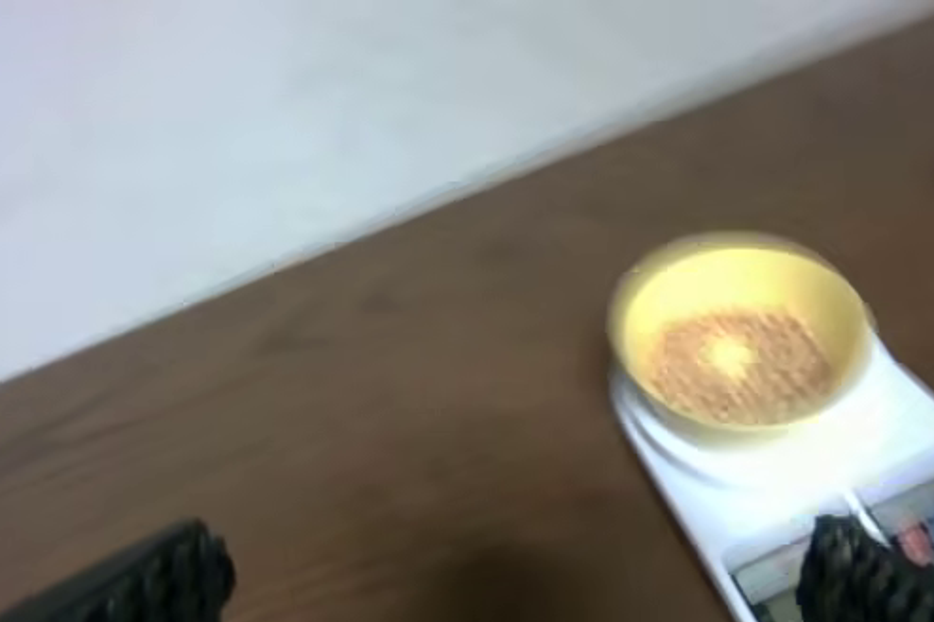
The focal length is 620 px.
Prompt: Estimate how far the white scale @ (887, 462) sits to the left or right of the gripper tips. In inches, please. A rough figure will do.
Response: right by 7 in

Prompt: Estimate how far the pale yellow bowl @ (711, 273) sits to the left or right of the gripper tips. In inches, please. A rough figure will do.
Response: right by 4 in

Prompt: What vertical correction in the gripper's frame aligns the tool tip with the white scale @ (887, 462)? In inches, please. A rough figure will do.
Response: down by 4 in

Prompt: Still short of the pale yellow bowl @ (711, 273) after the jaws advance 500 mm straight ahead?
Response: no

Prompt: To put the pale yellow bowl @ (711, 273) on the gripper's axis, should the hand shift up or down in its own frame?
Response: down

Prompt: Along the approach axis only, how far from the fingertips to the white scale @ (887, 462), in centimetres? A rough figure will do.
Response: 17 cm

